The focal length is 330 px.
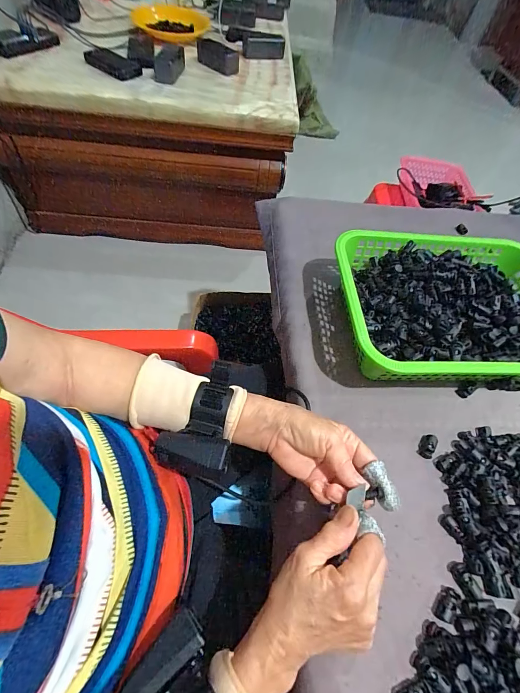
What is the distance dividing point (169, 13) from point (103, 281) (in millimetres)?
830

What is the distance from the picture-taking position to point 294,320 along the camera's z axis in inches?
18.01

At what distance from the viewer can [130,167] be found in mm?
977

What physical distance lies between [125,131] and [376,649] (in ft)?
3.686

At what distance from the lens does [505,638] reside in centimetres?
27.8

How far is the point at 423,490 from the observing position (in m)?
0.353

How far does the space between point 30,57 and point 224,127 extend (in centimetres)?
52.4

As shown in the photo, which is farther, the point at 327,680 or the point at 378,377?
the point at 378,377

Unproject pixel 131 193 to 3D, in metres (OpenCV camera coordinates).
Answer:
(-0.412, -0.490, 1.056)

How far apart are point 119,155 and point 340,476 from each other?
1.034m

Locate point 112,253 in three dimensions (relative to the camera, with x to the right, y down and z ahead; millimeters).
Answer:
(-536, -338, 1201)

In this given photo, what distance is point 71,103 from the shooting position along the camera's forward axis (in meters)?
0.805

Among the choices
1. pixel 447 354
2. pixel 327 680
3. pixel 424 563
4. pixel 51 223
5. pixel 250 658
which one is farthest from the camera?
pixel 51 223

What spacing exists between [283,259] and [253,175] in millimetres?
611

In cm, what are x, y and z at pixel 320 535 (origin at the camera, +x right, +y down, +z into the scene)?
(5.0, 15.7, 27.5)

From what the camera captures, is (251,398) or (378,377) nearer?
(251,398)

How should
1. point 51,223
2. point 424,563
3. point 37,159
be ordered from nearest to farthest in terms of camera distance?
1. point 424,563
2. point 37,159
3. point 51,223

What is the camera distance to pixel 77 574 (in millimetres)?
224

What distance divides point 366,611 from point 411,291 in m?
0.333

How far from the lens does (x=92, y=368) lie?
1.052ft

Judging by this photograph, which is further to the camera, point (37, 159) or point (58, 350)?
point (37, 159)

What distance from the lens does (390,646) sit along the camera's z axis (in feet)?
0.924

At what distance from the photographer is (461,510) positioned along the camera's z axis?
0.334 meters
